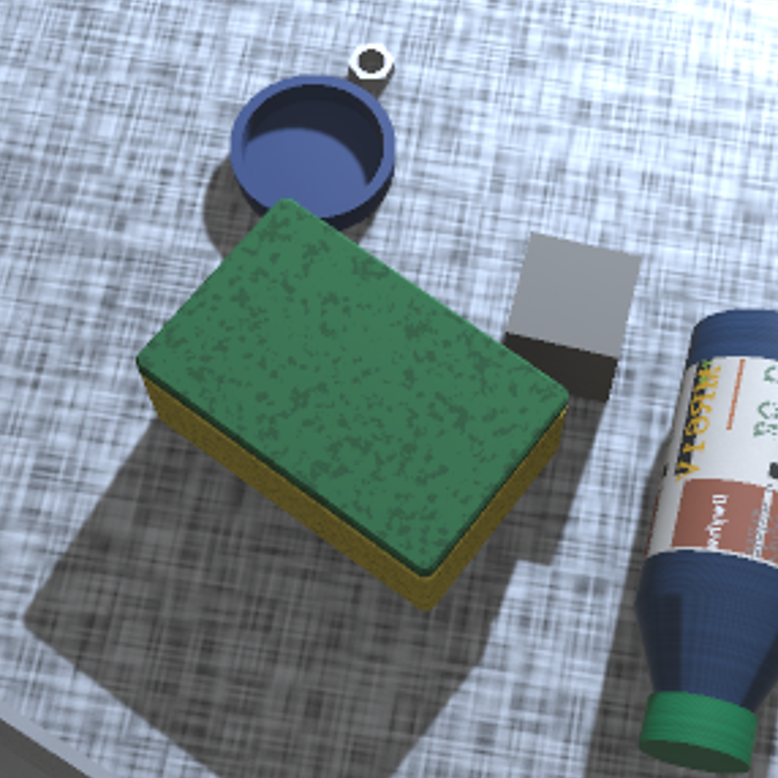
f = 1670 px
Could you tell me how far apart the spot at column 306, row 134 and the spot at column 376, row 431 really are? 0.12 m
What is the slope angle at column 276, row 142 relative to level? 0 deg
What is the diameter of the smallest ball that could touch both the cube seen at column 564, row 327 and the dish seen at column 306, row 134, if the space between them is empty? 0.05 m
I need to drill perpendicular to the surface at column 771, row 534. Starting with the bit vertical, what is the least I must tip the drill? 16 deg
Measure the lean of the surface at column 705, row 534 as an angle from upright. 64 deg
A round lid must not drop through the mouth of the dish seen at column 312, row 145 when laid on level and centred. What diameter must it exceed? 0.04 m
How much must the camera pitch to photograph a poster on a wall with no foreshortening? 67 deg
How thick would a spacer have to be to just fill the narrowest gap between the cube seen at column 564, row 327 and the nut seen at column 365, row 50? 0.08 m
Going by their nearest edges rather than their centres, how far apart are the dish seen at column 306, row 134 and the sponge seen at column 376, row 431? 0.01 m
